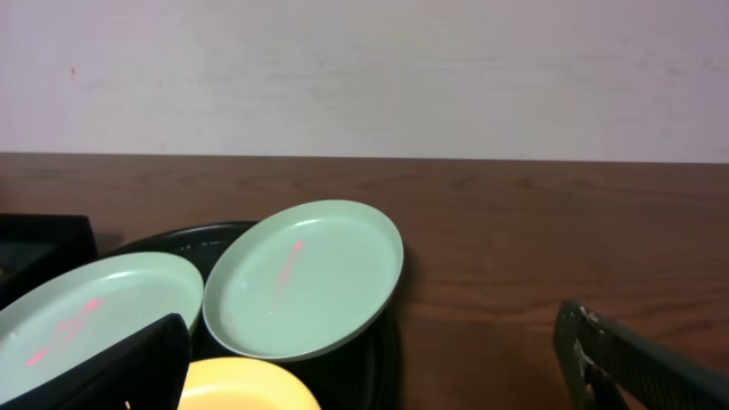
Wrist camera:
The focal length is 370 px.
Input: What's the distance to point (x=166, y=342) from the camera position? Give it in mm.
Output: I'd say 86 millimeters.
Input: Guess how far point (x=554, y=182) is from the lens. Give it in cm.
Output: The camera is 50.9 centimeters from point (x=554, y=182).
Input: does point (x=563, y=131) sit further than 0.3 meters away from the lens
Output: yes
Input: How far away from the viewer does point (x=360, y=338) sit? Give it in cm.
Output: 28.9 centimeters from the camera.
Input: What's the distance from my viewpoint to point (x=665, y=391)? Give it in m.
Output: 0.061 meters, roughly.
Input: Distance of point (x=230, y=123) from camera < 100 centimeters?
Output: yes
